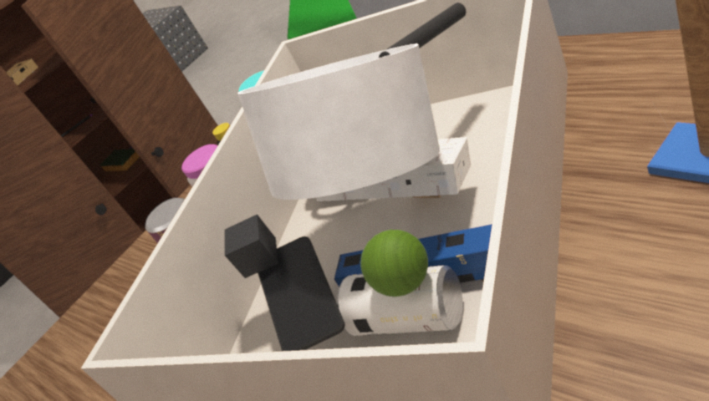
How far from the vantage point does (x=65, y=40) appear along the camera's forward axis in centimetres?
158.5

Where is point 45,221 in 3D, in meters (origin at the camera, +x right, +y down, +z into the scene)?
(-0.775, 0.053, 1.683)

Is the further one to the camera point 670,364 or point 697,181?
point 697,181

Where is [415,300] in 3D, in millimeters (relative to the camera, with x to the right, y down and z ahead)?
(61, 101, 675)

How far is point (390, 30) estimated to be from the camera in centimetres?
98.3

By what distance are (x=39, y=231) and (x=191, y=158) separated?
3.135 ft

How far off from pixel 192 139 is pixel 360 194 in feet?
4.14

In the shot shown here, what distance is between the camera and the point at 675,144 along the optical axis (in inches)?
29.38

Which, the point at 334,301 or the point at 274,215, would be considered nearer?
the point at 334,301

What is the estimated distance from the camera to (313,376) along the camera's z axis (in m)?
0.54

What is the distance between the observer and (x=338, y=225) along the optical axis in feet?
3.03

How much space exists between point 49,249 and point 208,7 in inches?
116.56

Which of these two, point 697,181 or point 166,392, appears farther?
point 697,181

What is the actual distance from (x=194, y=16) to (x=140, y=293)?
3.92 metres

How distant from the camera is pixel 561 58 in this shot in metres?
0.93

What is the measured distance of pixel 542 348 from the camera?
600 millimetres

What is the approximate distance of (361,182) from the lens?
655mm
